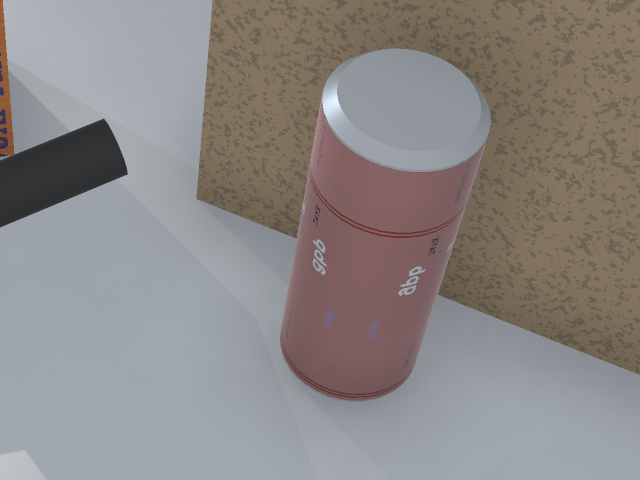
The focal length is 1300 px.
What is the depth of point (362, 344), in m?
0.45
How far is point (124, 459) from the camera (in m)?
0.46
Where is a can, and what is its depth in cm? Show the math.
Pixel: (379, 219)
Opposite edges: (303, 201), (451, 249)
Size in the image = sqrt((451 - 303)**2 + (249 - 201)**2) = 156 px
Actual size ~ 5.2 cm
Distance = focal length * actual size / size in the image = 1300 * 5.2 / 156 = 43.3 cm
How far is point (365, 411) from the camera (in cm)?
48.3
